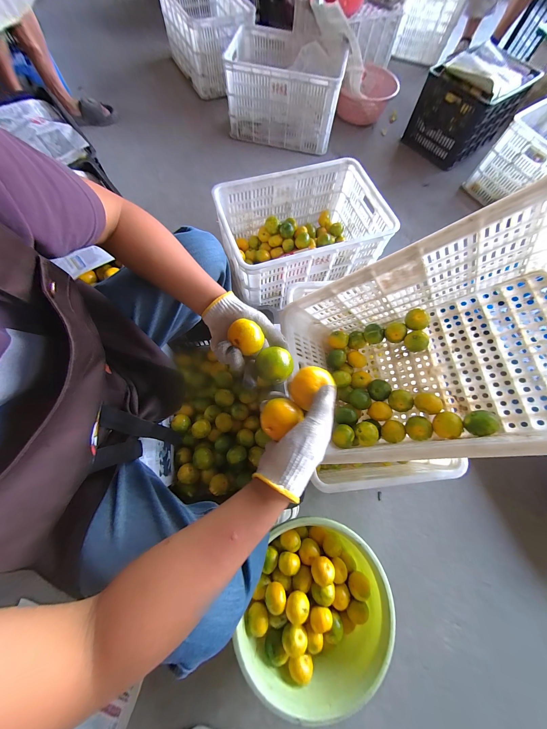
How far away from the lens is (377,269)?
18.33 inches

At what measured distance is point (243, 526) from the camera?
24.4 centimetres

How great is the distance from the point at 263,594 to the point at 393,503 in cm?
46.1

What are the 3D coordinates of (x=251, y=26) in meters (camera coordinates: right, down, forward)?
(-0.104, -1.579, 1.128)

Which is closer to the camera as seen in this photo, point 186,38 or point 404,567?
point 404,567

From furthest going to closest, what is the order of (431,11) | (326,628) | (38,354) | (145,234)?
(431,11) → (326,628) → (145,234) → (38,354)

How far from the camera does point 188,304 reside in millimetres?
388

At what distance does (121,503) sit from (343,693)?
69.2 centimetres

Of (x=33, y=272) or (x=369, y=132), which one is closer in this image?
(x=33, y=272)

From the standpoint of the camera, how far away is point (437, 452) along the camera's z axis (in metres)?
0.352

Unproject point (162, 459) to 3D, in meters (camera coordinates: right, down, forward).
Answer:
(-0.273, 0.233, 0.591)

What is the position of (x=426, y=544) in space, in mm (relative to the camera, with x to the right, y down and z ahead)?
(479, 565, 757)

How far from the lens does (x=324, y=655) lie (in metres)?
0.621

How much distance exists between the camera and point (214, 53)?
1.223 meters

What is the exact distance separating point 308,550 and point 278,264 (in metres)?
0.795

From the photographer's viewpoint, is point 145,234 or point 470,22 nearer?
point 145,234

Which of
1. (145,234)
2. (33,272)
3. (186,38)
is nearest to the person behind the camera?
(33,272)

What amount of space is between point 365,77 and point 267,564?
7.431 feet

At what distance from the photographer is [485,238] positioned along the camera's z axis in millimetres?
417

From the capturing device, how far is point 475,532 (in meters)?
0.750

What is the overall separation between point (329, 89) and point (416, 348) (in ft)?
4.050

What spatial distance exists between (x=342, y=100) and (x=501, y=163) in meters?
0.850

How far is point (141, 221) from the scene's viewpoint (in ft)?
1.081
